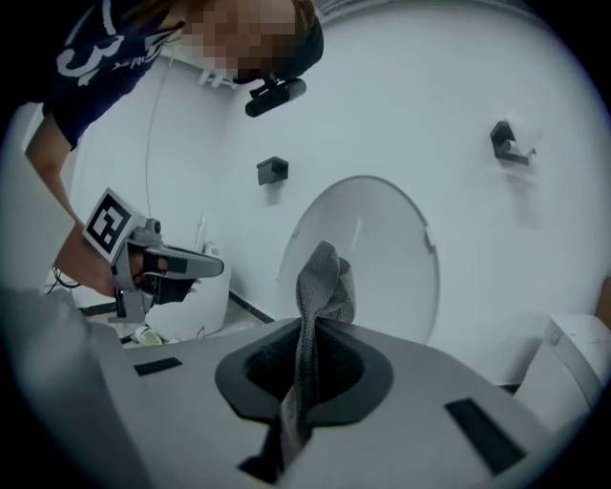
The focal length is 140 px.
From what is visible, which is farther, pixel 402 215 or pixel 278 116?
pixel 278 116

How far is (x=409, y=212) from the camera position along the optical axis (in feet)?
0.683

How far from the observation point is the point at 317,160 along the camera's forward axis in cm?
66.7

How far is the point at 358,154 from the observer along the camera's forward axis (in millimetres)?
542

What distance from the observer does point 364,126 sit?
1.665 ft

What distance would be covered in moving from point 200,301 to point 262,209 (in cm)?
72.2

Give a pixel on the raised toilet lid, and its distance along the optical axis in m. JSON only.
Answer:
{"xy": [387, 244], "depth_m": 0.229}

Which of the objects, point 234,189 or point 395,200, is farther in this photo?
point 234,189

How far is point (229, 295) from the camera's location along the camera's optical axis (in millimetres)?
1299

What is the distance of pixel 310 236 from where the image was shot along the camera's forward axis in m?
0.342

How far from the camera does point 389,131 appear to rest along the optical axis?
448mm

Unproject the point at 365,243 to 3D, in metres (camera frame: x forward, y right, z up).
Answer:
(0.257, 0.106, 0.005)

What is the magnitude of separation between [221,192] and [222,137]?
0.775 meters

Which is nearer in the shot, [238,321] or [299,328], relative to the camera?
[299,328]

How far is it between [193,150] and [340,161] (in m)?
1.692

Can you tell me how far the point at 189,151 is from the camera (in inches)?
45.66

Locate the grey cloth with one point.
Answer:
(321, 283)

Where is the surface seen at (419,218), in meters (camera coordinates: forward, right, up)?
(0.195, 0.178, 0.044)

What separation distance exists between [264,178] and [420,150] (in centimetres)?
76.9
